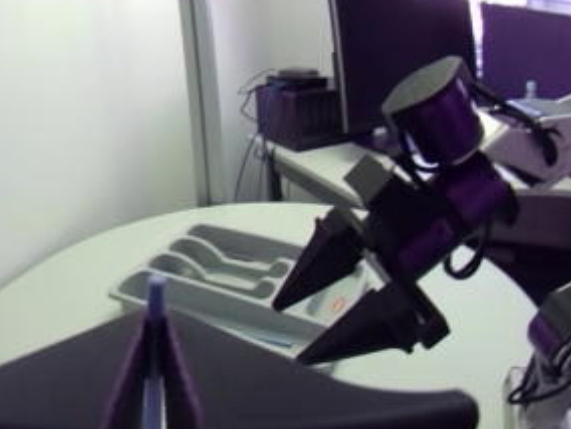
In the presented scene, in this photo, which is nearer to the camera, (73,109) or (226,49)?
(73,109)

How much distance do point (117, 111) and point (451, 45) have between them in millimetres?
1166

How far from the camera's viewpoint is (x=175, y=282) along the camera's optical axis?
0.713 meters

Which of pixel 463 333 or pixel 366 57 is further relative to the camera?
pixel 366 57

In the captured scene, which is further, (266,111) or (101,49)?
(266,111)

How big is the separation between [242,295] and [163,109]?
78.3 centimetres

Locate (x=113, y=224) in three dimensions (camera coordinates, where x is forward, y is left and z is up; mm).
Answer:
(1102, 435, -27)

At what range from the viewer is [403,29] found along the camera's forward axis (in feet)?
4.478

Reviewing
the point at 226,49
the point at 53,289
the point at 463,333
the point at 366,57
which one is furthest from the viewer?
the point at 226,49

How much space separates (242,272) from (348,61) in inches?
30.39

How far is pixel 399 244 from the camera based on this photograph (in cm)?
31.0

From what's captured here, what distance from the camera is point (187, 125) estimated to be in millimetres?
1411

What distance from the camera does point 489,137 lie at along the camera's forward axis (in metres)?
0.303

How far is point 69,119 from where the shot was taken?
0.906 m

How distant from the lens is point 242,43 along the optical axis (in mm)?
1874

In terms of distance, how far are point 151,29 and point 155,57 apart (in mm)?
84

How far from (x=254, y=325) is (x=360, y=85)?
2.917 ft

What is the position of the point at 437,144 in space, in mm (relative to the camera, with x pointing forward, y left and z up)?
(304, -108, 47)

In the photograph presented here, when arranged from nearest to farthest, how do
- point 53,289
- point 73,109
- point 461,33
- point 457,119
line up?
point 457,119
point 53,289
point 73,109
point 461,33

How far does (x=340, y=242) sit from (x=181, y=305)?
0.435 meters

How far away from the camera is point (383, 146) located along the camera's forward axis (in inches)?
60.86

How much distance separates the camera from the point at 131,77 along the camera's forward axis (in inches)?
43.67

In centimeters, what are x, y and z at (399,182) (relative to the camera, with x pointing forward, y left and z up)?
(29.2, -7.5, 2.0)
